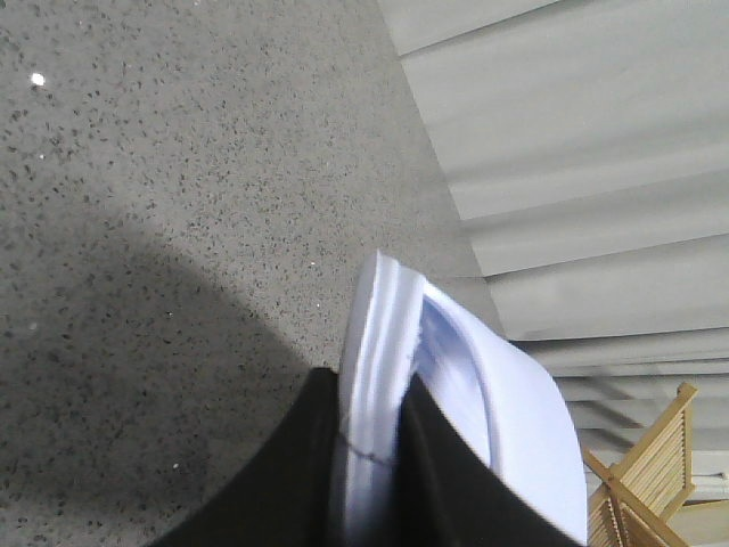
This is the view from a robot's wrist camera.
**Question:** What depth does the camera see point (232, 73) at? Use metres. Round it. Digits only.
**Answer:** 0.31

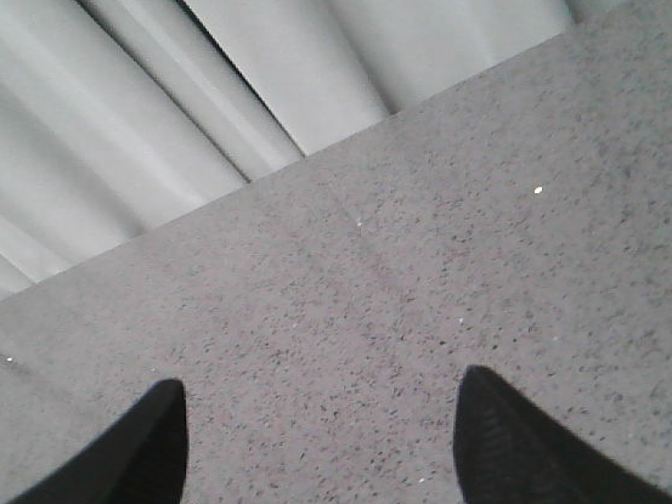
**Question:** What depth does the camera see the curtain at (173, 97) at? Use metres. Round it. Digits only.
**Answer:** 0.59

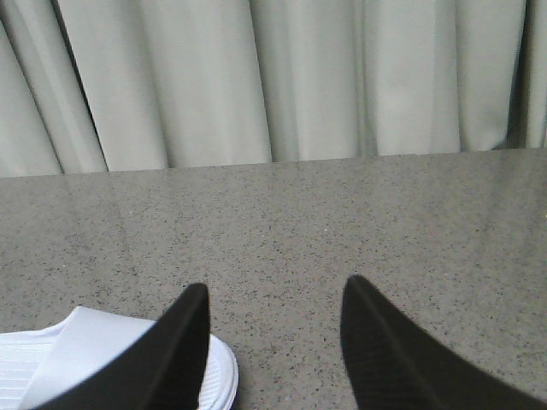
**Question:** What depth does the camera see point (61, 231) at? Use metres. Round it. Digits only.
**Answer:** 0.52

